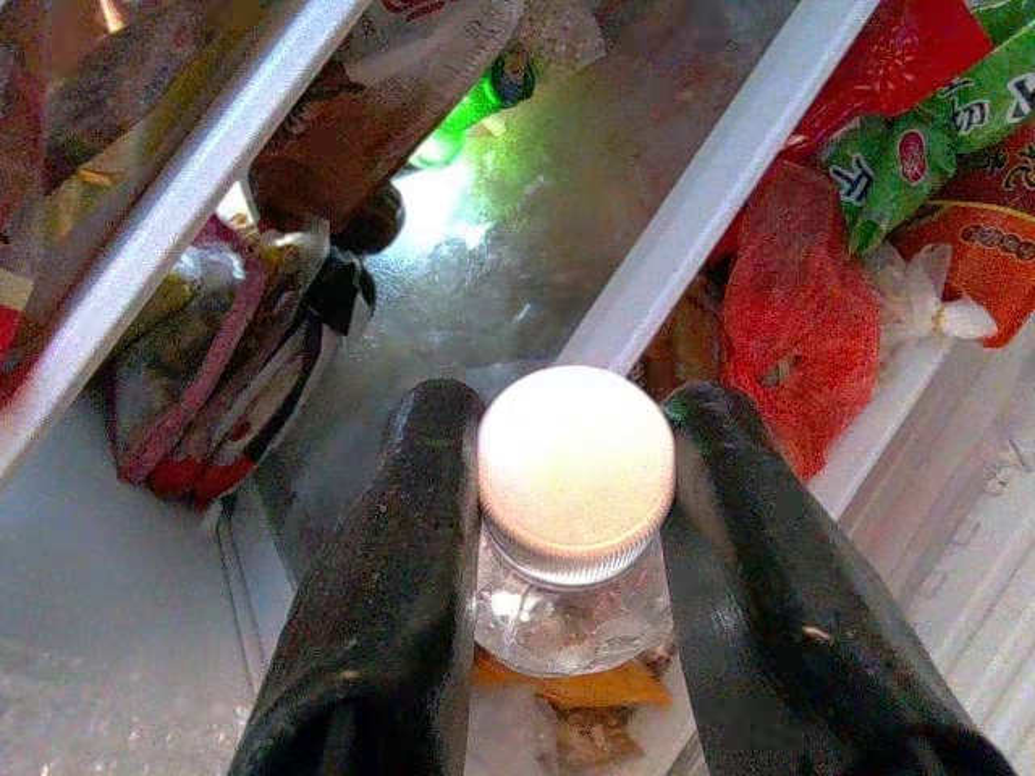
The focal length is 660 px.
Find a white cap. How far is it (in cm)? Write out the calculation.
Pixel: (576, 448)
Edge pixels: (575, 366), (575, 584)
Span in pixels = 584 - 366 = 218 px
Real span: about 2.9 cm
Distance = focal length * real span / span in pixels = 660 * 2.9 / 218 = 8.8 cm
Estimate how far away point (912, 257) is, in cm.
37.3
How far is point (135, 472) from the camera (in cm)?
39.3
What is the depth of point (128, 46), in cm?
13.3
